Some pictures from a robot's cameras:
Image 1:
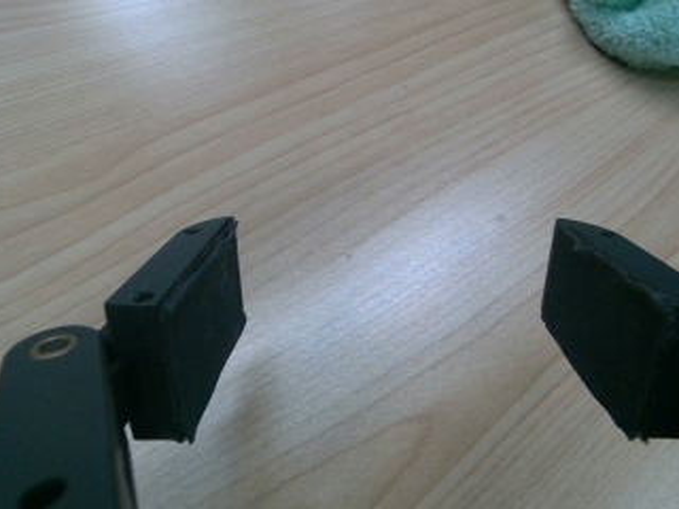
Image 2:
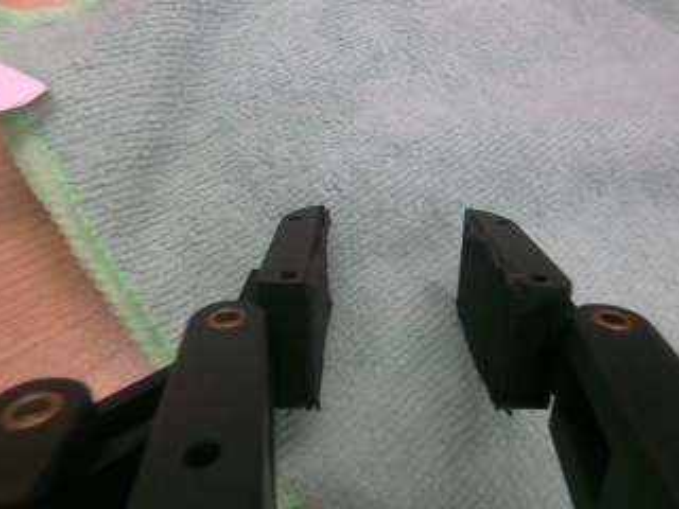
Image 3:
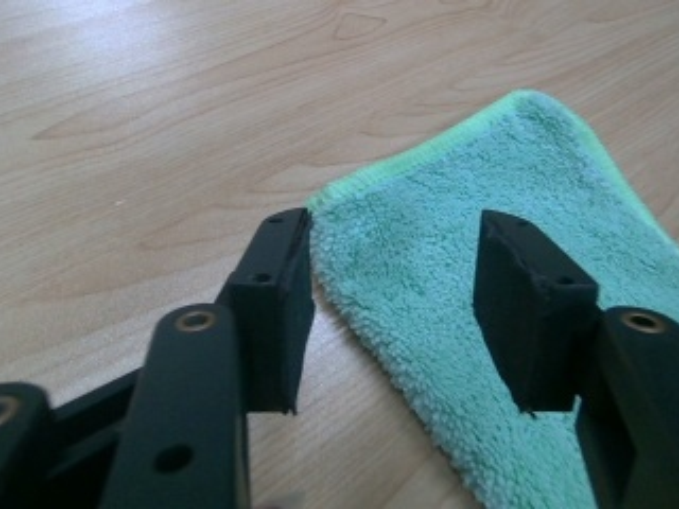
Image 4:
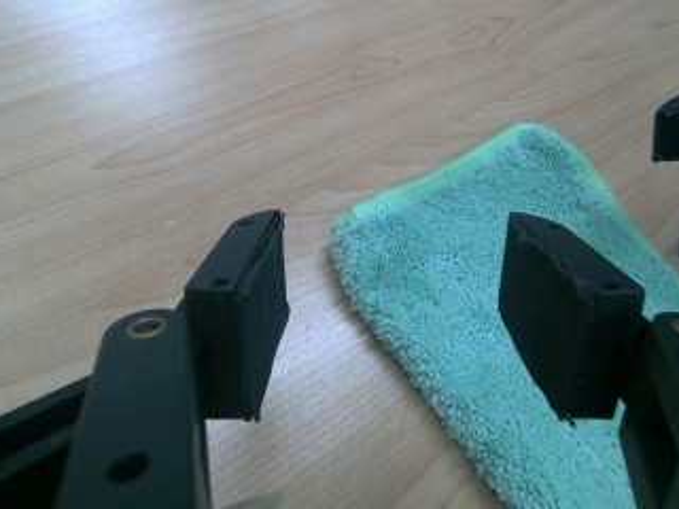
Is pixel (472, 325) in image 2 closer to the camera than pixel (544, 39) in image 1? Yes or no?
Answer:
yes
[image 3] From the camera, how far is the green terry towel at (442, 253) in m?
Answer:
approx. 0.148 m
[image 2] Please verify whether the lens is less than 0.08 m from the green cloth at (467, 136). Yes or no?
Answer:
no
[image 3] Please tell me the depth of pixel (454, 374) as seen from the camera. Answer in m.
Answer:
approx. 0.127 m
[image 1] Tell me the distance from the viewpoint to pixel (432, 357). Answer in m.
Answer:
approx. 0.130 m
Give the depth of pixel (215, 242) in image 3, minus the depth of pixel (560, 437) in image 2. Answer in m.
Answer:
0.083 m
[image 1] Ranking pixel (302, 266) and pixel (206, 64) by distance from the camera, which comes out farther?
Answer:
pixel (206, 64)
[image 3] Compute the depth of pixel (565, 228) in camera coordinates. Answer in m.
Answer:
approx. 0.166 m
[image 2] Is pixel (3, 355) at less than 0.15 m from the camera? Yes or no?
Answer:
yes
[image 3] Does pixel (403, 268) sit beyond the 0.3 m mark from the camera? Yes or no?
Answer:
no
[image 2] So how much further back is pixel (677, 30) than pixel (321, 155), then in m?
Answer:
approx. 0.064 m
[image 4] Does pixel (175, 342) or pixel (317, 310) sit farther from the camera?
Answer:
pixel (317, 310)
